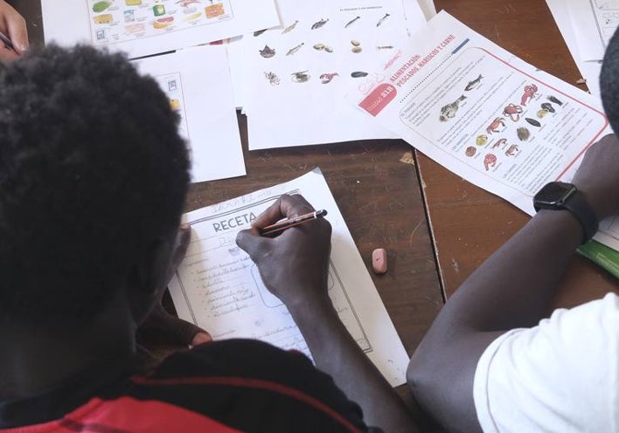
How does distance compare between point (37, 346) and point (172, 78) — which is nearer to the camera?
point (37, 346)

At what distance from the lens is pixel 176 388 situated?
23.5 inches

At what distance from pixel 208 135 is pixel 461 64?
367 mm

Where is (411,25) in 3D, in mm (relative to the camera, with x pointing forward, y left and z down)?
(1109, -151, -283)

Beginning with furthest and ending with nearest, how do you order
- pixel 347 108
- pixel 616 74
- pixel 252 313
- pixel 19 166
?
pixel 347 108, pixel 252 313, pixel 616 74, pixel 19 166

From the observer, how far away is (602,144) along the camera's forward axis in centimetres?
92

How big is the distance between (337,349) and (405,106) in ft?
1.23

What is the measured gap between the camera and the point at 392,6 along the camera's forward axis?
114 centimetres

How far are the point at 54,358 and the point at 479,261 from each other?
482mm

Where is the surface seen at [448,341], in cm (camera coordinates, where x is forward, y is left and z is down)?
(78, -15, 13)

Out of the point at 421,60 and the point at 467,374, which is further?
the point at 421,60

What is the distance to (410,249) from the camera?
2.94ft

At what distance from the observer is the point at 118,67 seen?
0.63 m

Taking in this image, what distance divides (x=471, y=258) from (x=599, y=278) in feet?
0.49

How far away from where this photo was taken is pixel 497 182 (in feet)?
3.08

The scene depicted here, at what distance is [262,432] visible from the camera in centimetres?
59

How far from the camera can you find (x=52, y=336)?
603 mm

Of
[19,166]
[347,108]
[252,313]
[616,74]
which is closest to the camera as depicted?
[19,166]

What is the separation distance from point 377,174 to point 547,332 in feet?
1.23

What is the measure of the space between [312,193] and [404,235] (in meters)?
0.13

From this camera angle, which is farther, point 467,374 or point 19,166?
point 467,374

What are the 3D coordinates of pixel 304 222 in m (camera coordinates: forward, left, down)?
(0.89, 0.00, 0.01)

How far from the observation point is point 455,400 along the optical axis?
73cm
